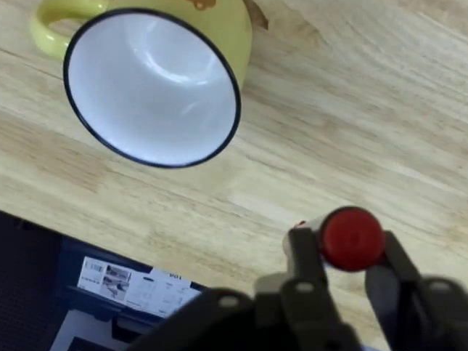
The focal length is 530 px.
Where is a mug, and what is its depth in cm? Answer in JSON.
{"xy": [154, 58], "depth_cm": 35.5}
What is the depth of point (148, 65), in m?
0.355
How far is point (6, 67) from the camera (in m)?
0.396
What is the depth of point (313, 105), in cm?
37.7
